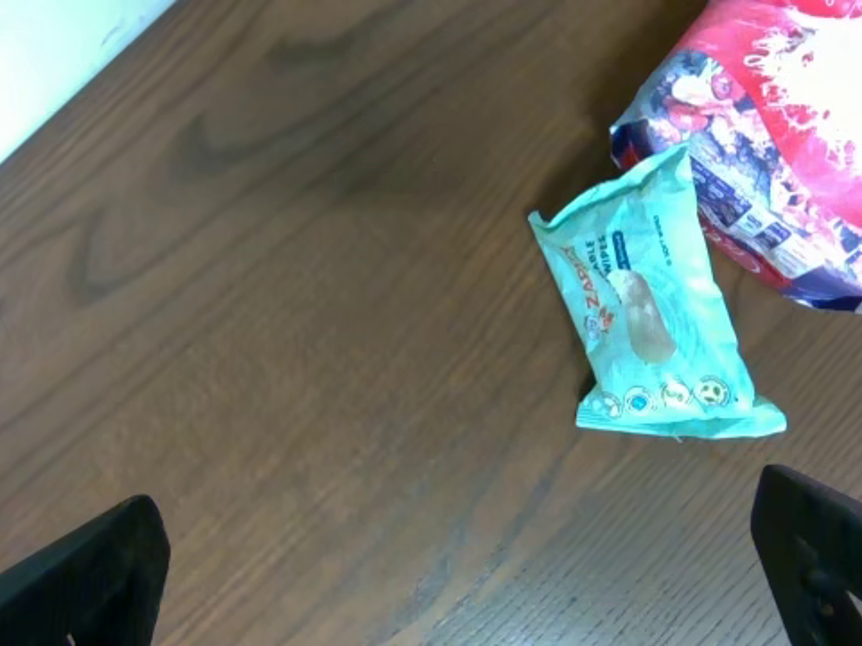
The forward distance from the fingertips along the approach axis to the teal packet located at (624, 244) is 17.0 centimetres.
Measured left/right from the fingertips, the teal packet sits 7.7 centimetres to the right.
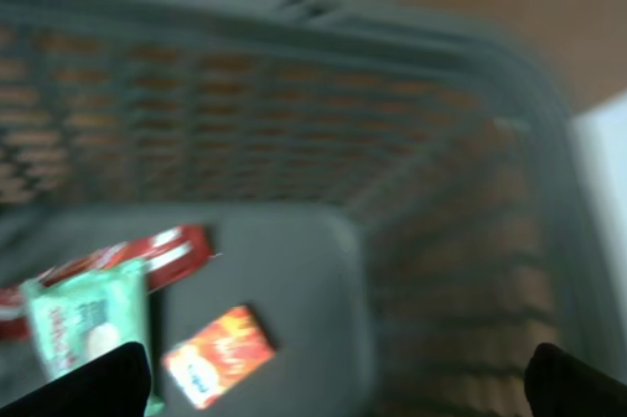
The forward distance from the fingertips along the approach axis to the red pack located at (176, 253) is 24.3 centimetres.
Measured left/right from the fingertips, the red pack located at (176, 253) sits 14.5 centimetres to the left.
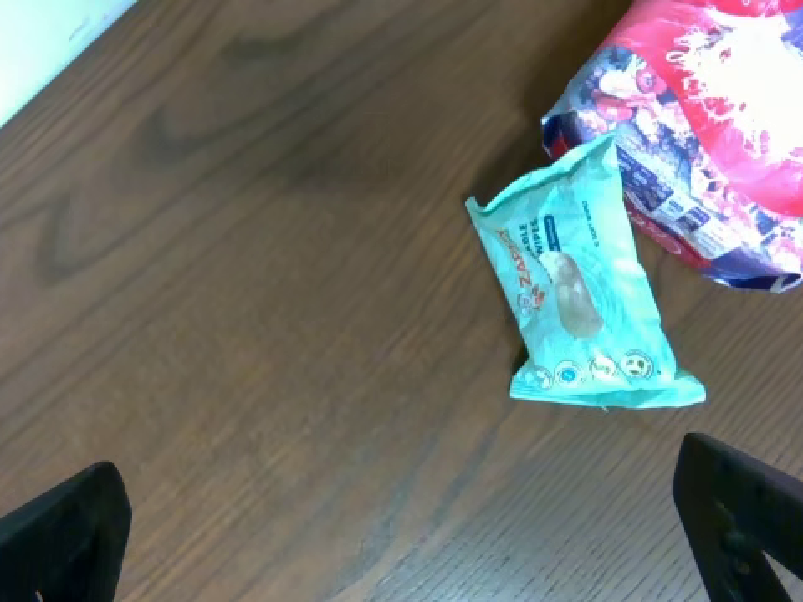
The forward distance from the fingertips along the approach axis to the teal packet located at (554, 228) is 17.0 centimetres.
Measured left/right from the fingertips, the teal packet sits 7.7 centimetres to the right.
